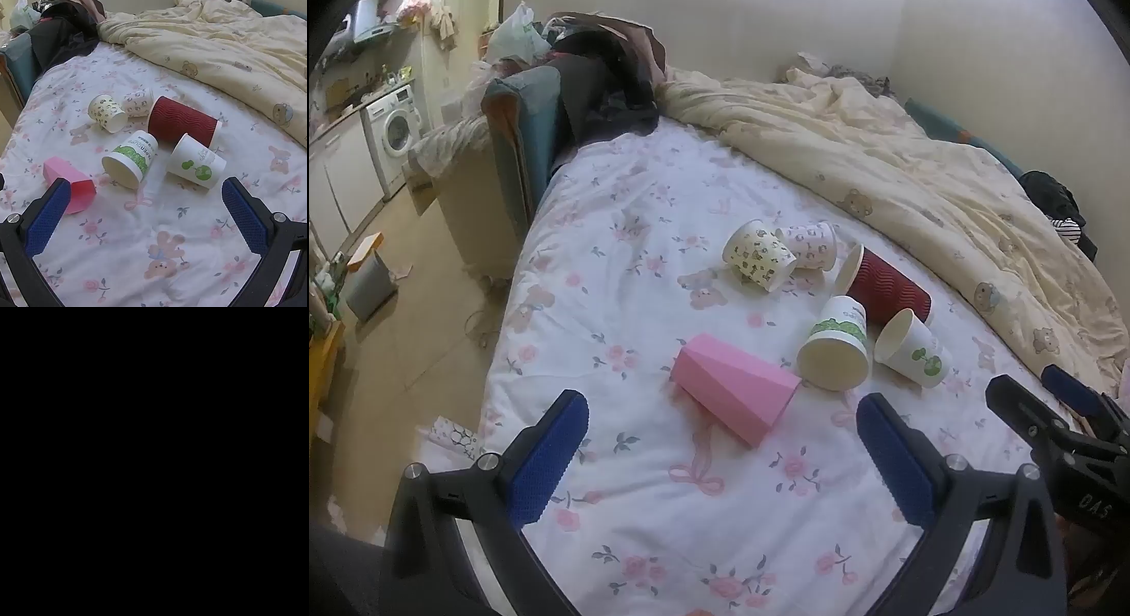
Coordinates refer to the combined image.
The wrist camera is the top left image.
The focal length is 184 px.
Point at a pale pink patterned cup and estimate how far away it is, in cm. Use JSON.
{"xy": [137, 104], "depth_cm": 39.8}
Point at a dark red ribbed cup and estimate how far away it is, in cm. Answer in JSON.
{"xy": [182, 122], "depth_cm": 32.1}
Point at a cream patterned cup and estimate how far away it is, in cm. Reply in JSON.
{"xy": [108, 113], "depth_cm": 37.0}
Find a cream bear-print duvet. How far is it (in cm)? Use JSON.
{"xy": [258, 53], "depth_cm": 48.9}
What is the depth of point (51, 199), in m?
0.081
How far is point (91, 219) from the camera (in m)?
0.256
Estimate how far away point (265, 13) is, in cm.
89.9
